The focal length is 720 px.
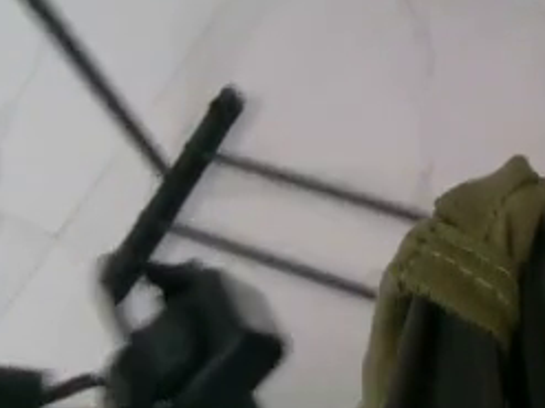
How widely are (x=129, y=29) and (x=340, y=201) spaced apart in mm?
608

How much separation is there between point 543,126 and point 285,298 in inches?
20.05

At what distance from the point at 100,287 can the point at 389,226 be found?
466mm

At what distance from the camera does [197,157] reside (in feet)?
4.13

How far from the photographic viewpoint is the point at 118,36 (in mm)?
1495

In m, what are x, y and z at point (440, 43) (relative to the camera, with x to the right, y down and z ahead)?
(0.306, -0.295, 1.287)

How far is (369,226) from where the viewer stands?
1129mm

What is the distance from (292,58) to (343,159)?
254mm

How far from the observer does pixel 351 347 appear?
3.397ft

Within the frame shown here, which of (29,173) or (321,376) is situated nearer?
(321,376)

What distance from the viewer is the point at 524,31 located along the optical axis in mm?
1254

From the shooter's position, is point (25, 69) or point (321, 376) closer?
point (321, 376)

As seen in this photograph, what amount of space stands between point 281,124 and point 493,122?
367mm

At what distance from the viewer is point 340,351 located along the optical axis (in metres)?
1.04

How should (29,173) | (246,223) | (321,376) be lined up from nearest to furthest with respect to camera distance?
(321,376)
(246,223)
(29,173)

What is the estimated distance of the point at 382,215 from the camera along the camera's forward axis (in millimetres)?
1130

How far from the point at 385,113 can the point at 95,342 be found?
59.2 centimetres

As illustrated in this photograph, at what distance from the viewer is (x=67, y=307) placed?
1203 millimetres

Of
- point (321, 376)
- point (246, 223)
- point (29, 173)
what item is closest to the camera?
point (321, 376)

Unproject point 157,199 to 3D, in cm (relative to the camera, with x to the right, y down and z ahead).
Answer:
(-17.6, -0.5, 121.8)

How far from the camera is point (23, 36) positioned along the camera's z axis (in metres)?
1.56

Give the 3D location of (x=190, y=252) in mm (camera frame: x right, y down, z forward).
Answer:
(-123, 78, 1189)
